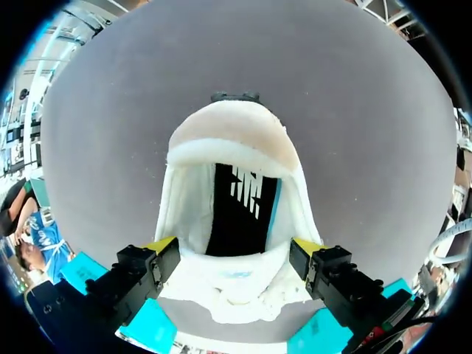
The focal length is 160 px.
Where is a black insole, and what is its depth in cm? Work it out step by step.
Position in the image: (240, 214)
Edges: (213, 209), (270, 215)
Apparent span = √((270 − 213)² + (215 − 209)²) = 57 px
Physical span ≈ 4.8 cm
Distance from the camera = focal length × physical span / apparent span = 160 × 4.8 / 57 = 13.5 cm
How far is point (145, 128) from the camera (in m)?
0.168
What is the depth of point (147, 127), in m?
0.167
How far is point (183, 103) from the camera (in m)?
0.155
